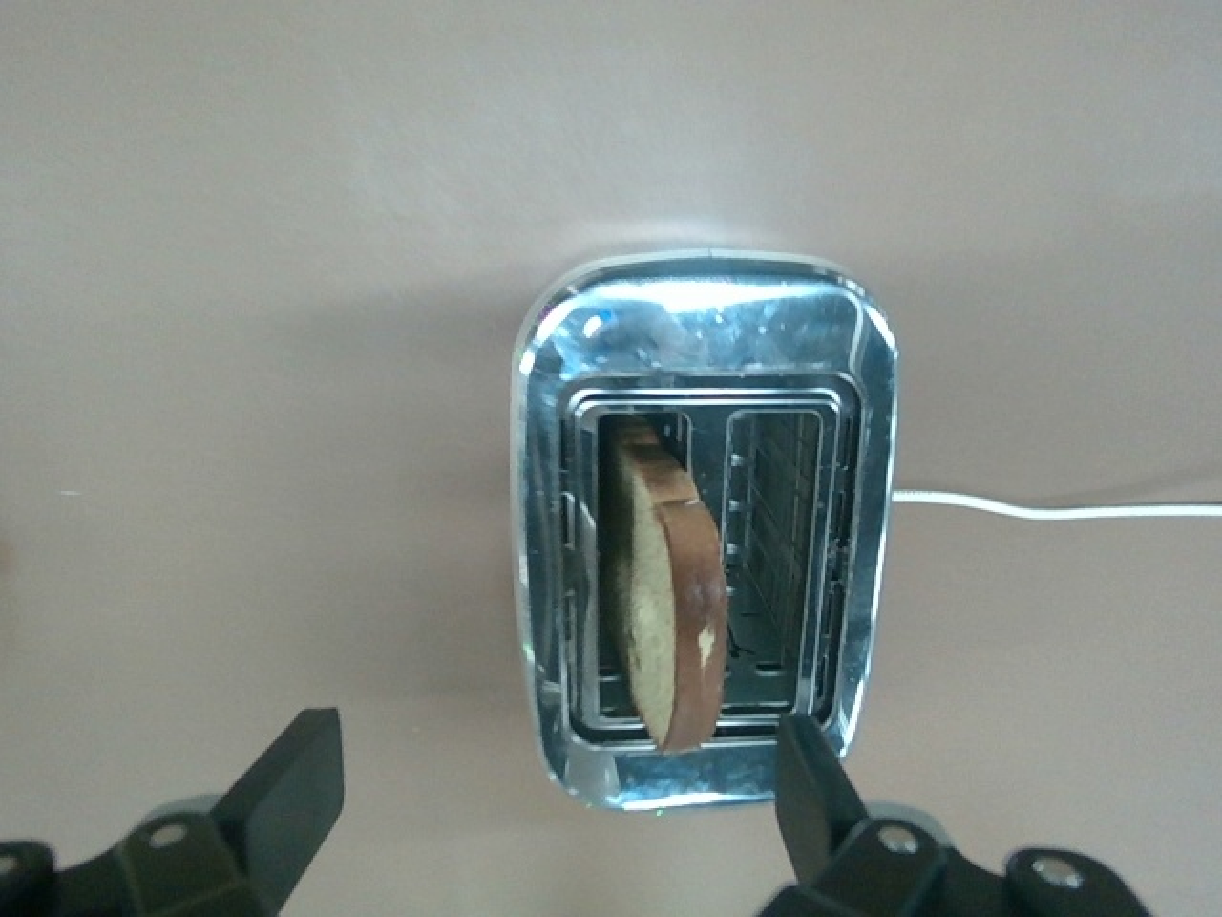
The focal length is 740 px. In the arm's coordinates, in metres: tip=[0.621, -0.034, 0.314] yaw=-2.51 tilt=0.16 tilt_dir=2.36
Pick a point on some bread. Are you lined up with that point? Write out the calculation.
Bread: pixel (663, 600)
Spot straight below the gripper: (576, 518)
Gap right in the image ≈ 0.031 m
Gap up in the image ≈ -0.017 m
Image right, in the arm's axes = (cos(yaw), sin(yaw)) = (cos(-2.51), sin(-2.51)) = (-0.807, -0.590)
Image up, in the arm's axes = (-sin(yaw), cos(yaw)) = (0.590, -0.807)
Move = gap right · image right + gap up · image up = 0.031 · (-0.807, -0.590) + (-0.017) · (0.590, -0.807) = (-0.035, -0.005) m
Target = tip + move = (0.621, -0.034) + (-0.035, -0.005) = (0.586, -0.039) m
Length of the move = √((-0.035)² + (-0.005)²) = 0.035 m
Lined up (within 0.02 m)? 0.035 ≥ 0.02, so no
